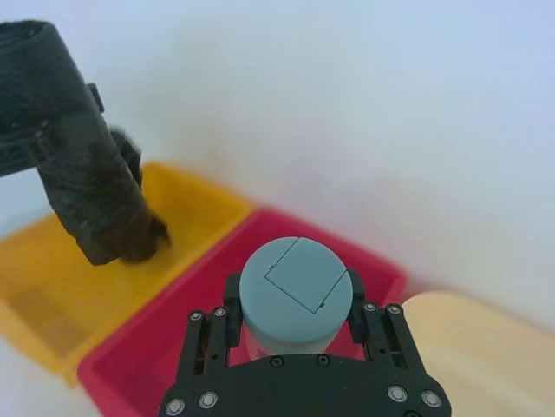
Question: What's the depth to the point at (466, 208)?
A. 6.4 inches
B. 10.8 inches
Answer: B. 10.8 inches

Question: What is the distance between the camera and the point at (262, 278)?
A. 6.0 inches
B. 10.5 inches
Answer: A. 6.0 inches

Question: Checking: how far is the point at (262, 278) from the point at (244, 218)?
A. 5.9 inches
B. 9.4 inches
Answer: B. 9.4 inches

Question: Now determine: the point at (473, 184) or the point at (78, 92), which is farther from the camera?
A. the point at (78, 92)
B. the point at (473, 184)
Answer: B. the point at (473, 184)

Question: Which is nearer in depth, the point at (244, 218) or the point at (268, 25)?
A. the point at (268, 25)
B. the point at (244, 218)
Answer: A. the point at (268, 25)

Question: Any idea how far the point at (473, 184) is from the point at (466, 208)?
A. 0.4 inches
B. 0.9 inches
Answer: B. 0.9 inches

Question: Looking at this photo, what's the depth of the point at (62, 314)?
A. 6.4 inches
B. 1.4 inches
C. 13.9 inches
D. 3.0 inches
Answer: C. 13.9 inches

